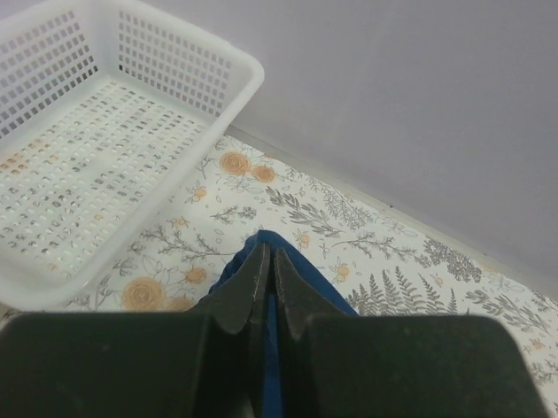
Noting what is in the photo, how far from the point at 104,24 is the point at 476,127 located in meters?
0.47

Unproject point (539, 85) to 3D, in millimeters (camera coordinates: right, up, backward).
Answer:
(237, 112, -318)

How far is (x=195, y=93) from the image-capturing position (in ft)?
1.51

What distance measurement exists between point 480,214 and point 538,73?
0.613 feet

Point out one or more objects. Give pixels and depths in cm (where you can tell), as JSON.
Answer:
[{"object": "basket", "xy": [112, 130], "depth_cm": 43.9}, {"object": "flowery counter", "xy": [395, 254], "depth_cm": 43.2}, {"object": "navy shirt", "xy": [313, 276]}]

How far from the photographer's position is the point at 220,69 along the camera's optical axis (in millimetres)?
429

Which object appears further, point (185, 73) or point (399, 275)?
point (185, 73)

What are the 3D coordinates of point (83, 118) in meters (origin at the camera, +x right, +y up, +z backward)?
(-0.251, 0.117, -0.440)

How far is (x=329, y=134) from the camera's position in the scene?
0.46 meters

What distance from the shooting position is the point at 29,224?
0.35 m

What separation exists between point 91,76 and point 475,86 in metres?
0.47

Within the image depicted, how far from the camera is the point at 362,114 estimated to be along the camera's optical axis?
0.42 metres

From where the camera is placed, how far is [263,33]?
39.7 centimetres

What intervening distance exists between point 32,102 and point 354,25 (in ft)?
1.24

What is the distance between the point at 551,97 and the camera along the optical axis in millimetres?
321

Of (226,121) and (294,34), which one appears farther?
(294,34)

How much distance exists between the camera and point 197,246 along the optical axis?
382 millimetres

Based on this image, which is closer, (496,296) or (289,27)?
(289,27)
